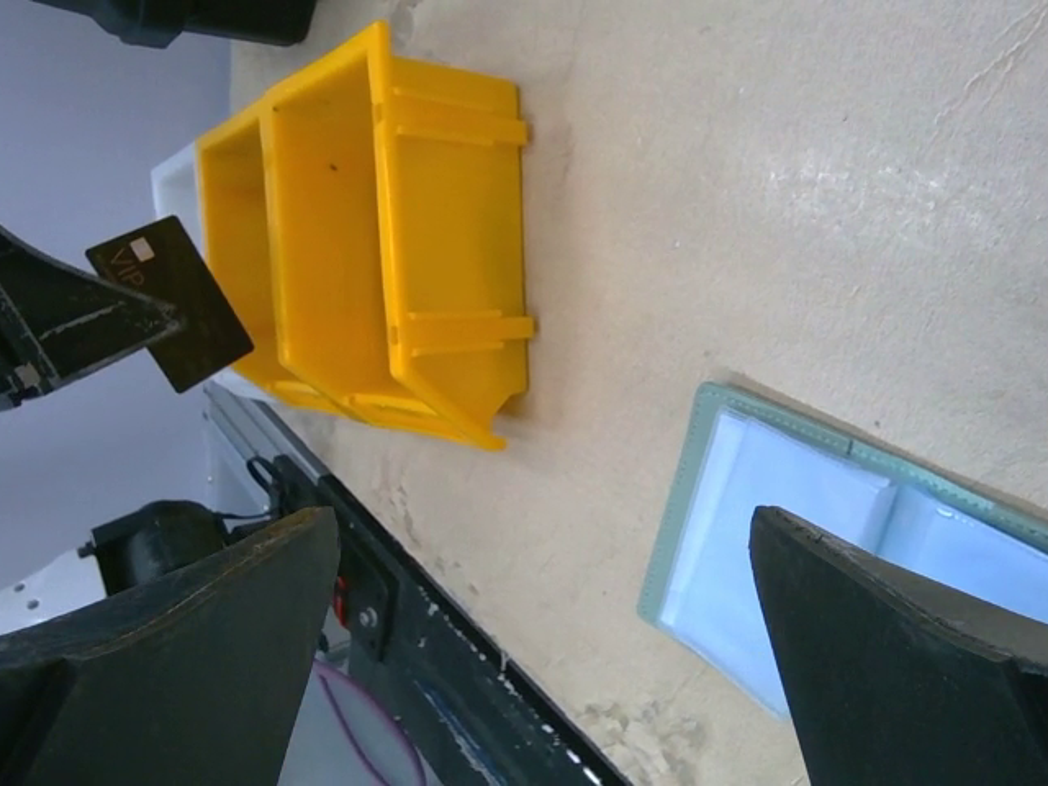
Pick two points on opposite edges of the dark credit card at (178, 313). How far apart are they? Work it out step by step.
Physical span ≈ 8.3 cm
Edge pixels: (129, 232), (214, 372)
Apparent span = √((214 - 129)² + (372 - 232)²) = 164 px
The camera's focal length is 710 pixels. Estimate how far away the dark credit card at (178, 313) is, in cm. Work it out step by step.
Distance = focal length · physical span / apparent span = 710 · 8.3 / 164 = 35.9 cm
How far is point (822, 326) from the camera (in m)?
0.234
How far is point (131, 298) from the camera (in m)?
0.357
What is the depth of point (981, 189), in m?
0.194
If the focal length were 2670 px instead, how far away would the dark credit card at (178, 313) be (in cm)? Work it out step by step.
Distance = focal length · physical span / apparent span = 2670 · 8.3 / 164 = 135.1 cm
